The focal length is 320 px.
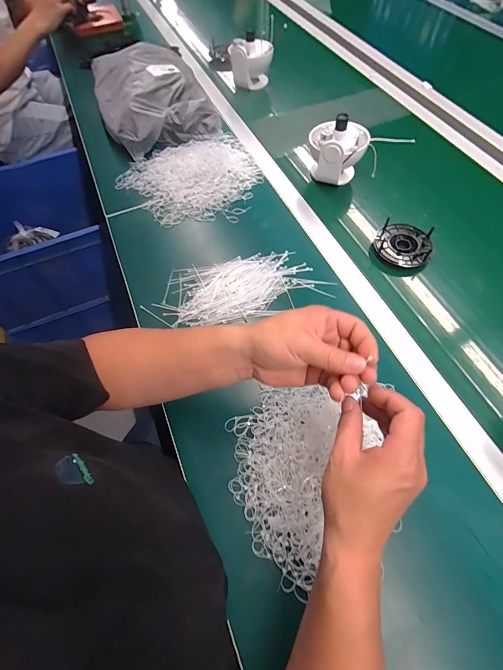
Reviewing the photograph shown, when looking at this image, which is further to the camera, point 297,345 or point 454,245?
point 454,245

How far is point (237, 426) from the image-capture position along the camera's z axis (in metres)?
0.440

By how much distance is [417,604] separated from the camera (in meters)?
0.345

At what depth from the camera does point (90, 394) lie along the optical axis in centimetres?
33.1

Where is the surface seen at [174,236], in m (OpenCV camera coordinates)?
(-0.151, -0.193, 0.628)

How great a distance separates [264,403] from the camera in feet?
1.484

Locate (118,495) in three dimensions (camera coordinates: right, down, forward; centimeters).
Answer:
(-11.5, 13.9, 27.8)

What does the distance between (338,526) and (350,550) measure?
17 mm

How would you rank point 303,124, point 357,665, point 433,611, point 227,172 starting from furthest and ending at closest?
point 303,124 > point 227,172 > point 433,611 > point 357,665

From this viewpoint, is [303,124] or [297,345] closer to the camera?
[297,345]

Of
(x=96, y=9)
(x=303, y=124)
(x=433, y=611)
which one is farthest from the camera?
(x=96, y=9)

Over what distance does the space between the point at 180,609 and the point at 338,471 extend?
0.168 m

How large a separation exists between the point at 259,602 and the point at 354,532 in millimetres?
174

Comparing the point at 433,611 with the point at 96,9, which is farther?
the point at 96,9

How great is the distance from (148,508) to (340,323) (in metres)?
0.257

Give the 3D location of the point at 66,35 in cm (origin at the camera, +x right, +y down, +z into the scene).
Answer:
(-56.2, -90.9, 97.6)

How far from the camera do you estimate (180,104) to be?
74.7 cm

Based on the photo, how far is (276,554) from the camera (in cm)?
36.7

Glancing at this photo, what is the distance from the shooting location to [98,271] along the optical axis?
1.011 m

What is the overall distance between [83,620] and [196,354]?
0.216 m

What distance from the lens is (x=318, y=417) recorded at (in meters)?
0.415

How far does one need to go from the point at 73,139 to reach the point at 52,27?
0.302 m

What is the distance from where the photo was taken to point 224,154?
724 mm
